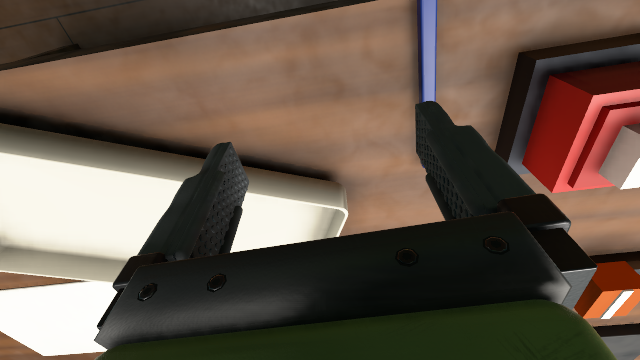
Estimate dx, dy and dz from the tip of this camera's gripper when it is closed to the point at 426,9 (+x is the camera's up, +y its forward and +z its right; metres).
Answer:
(0.093, 0.034, 0.067)

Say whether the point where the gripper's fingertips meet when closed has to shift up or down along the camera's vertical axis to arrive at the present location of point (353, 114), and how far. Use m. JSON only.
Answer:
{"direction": "up", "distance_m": 0.038}

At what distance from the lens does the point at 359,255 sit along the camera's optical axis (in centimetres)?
6.3

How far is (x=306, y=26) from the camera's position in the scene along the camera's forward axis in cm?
20.2

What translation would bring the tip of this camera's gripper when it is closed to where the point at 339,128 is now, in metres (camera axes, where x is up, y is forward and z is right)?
(0.027, 0.097, 0.015)

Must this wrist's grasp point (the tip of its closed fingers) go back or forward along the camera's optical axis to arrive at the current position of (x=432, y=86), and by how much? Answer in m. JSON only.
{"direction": "forward", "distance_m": 0.064}

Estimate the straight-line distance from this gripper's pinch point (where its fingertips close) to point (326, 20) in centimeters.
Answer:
10.5

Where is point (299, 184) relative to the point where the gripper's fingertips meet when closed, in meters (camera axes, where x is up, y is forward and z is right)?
(-0.022, 0.098, -0.021)

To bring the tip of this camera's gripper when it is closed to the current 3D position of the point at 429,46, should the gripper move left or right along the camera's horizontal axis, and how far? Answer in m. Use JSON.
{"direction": "right", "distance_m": 0.074}

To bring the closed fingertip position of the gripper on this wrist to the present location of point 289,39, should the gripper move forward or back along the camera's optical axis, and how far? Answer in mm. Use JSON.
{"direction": "forward", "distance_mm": 54}

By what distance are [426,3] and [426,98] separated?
0.213 feet

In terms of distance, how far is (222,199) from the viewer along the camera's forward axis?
0.426ft

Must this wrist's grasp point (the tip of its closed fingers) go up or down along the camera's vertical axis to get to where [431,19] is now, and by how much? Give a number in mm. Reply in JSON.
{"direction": "up", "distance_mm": 89}

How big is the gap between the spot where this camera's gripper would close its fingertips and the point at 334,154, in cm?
11.4

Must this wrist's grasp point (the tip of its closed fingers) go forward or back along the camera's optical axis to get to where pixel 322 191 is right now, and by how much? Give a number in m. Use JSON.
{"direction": "forward", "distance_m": 0.098}

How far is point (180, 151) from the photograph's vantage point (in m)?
0.263

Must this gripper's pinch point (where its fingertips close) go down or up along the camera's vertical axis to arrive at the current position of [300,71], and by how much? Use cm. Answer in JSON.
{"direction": "up", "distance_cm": 6.6}

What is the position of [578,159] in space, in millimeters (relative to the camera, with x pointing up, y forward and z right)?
(14, 195, 178)
